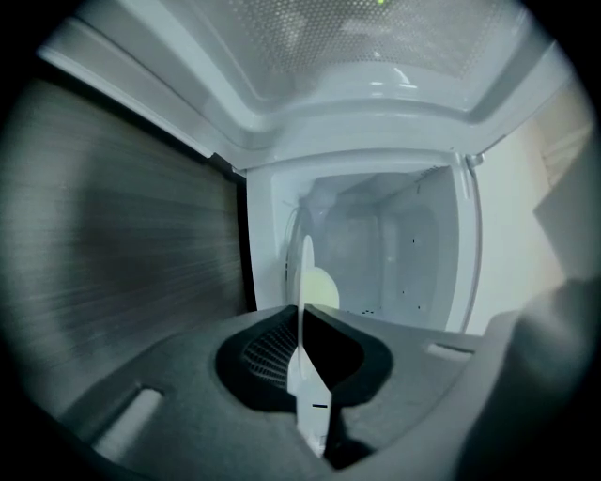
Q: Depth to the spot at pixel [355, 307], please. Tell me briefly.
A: The depth of the spot at pixel [355, 307] is 349 millimeters.
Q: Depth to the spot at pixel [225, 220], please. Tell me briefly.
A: The depth of the spot at pixel [225, 220] is 120 millimeters.
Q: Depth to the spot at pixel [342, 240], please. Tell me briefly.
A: The depth of the spot at pixel [342, 240] is 361 millimeters.
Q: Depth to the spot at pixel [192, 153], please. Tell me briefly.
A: The depth of the spot at pixel [192, 153] is 81 millimeters.
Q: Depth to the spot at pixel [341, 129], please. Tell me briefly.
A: The depth of the spot at pixel [341, 129] is 80 millimeters.
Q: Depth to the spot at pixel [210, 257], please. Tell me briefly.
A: The depth of the spot at pixel [210, 257] is 102 millimeters.
